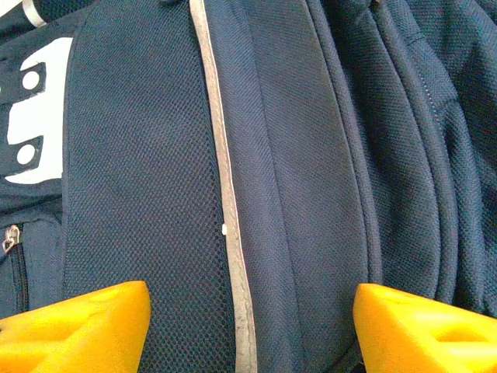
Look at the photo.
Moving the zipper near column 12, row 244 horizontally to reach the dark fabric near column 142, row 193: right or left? right
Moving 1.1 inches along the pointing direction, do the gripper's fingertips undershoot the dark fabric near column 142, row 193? yes
